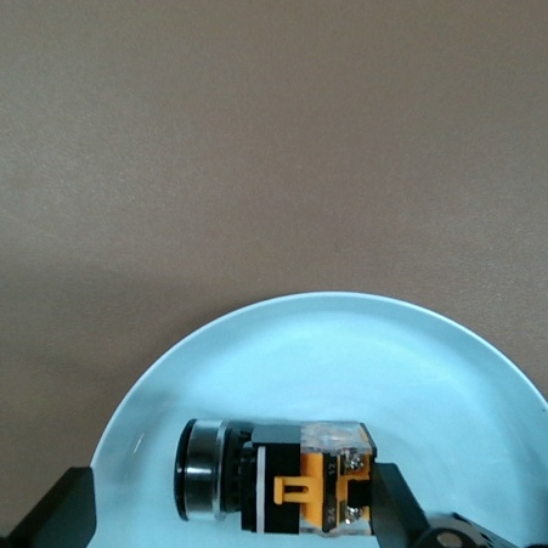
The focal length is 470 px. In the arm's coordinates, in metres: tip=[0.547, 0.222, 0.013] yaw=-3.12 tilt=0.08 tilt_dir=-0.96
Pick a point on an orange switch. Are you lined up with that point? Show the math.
Orange switch: pixel (281, 485)
Where the gripper would land: (236, 475)
Error right in the image ≈ 0.016 m
Error up in the image ≈ 0.002 m
Image right, in the arm's axes = (cos(yaw), sin(yaw)) = (cos(-3.12), sin(-3.12)) = (-1.000, -0.022)
Image up, in the arm's axes = (-sin(yaw), cos(yaw)) = (0.022, -1.000)
Move = error right * image right + error up * image up = 0.016 * (-1.000, -0.022) + 0.002 * (0.022, -1.000) = (-0.016, -0.002) m
Goal = tip + move = (0.547, 0.222) + (-0.016, -0.002) = (0.531, 0.220) m
Length of the move = sqrt((-0.016)^2 + (-0.002)^2) = 0.016 m
Lined up (within 0.02 m)? 0.016 < 0.02, so yes
